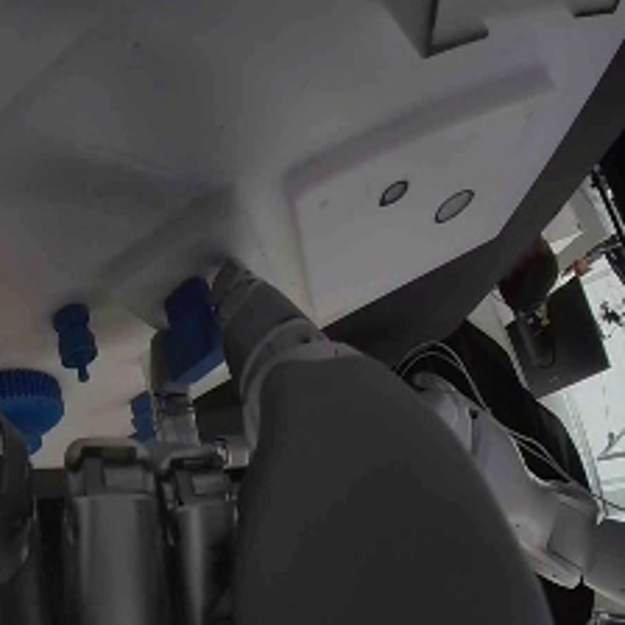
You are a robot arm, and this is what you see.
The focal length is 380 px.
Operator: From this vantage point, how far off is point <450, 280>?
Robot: about 34.6 centimetres
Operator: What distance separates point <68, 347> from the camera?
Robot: about 11.2 centimetres
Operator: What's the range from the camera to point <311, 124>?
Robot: about 10.9 centimetres
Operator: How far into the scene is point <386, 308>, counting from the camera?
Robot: about 32.2 centimetres
